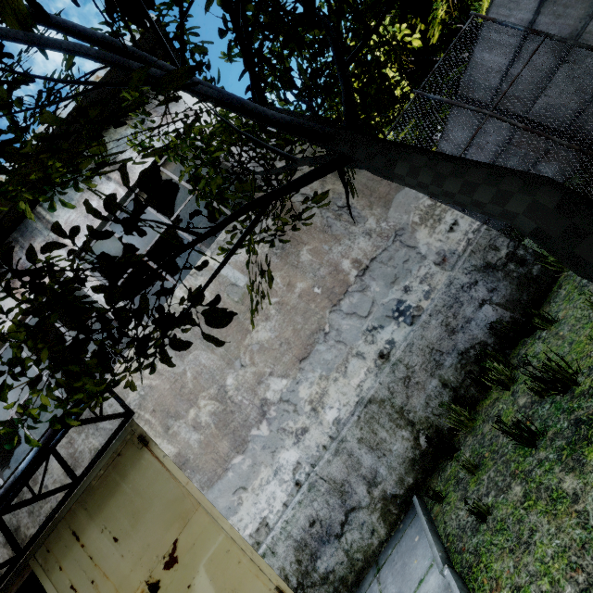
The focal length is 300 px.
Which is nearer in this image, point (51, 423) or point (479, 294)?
point (51, 423)

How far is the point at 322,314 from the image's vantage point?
522 cm

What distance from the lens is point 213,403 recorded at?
5.19 m

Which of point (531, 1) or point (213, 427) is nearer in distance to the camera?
point (213, 427)

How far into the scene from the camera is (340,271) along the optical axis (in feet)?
17.6

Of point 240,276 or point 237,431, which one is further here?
point 240,276

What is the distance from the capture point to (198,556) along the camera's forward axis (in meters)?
4.61

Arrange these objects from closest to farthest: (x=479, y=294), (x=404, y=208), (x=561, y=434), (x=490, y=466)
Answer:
(x=561, y=434) < (x=490, y=466) < (x=479, y=294) < (x=404, y=208)

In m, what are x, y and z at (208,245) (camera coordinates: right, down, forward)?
(-2.92, -1.70, 9.78)

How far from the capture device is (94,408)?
10.2 ft

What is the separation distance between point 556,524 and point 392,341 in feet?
9.65

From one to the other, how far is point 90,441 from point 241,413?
9.62 ft

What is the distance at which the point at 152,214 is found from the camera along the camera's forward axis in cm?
787

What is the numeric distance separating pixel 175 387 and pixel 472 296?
17.6 ft

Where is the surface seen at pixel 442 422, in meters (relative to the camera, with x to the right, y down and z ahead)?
(2.21, 1.91, 4.48)

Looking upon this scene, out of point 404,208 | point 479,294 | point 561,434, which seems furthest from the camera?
point 404,208

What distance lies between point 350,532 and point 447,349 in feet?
10.1

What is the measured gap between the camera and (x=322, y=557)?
4.34 meters

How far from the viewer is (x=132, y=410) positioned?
5.40m

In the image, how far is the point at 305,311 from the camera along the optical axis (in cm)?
529

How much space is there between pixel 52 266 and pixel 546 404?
15.8 feet

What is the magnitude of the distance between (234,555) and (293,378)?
2.75m

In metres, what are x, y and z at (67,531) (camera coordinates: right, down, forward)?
(-3.93, 4.02, 5.08)
